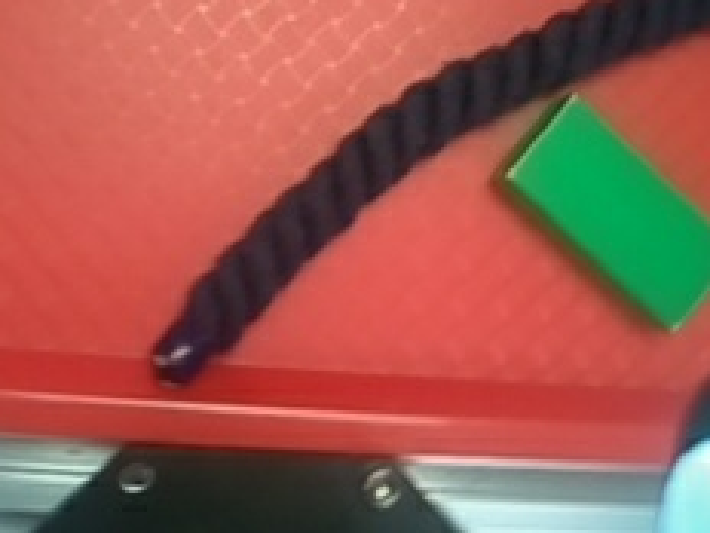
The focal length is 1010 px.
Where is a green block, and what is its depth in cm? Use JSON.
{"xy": [616, 215], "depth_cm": 26.4}
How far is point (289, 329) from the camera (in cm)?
25.9
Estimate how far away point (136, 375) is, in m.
0.25
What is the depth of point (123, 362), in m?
0.25
